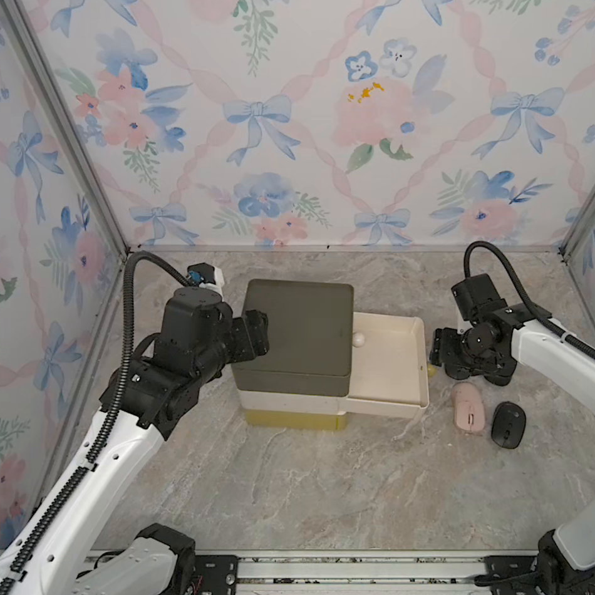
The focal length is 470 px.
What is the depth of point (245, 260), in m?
1.220
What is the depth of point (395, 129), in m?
1.026
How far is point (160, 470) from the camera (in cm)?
87.4
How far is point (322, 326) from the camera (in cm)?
82.8
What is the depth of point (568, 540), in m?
0.640
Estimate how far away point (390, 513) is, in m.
0.828
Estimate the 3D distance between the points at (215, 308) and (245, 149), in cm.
61.7
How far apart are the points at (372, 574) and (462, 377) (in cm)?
42.2
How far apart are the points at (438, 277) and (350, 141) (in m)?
0.401
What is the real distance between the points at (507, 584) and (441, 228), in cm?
80.8
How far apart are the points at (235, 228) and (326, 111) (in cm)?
39.4
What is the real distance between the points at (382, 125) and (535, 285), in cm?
54.9
